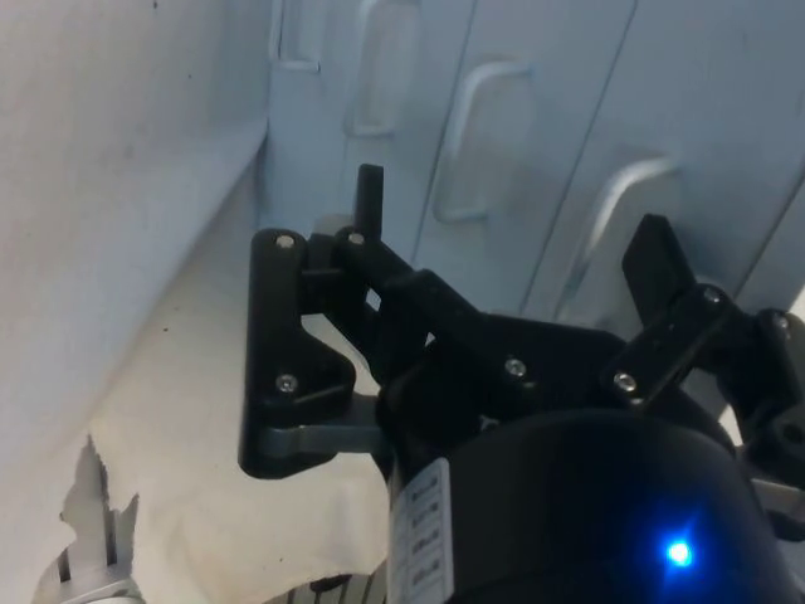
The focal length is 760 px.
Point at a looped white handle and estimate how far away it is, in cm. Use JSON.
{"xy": [292, 63], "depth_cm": 41.1}
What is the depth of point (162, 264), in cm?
49.4
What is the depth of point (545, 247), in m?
0.30
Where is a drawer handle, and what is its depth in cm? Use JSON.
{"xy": [386, 44], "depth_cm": 34.8}
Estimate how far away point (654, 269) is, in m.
0.22
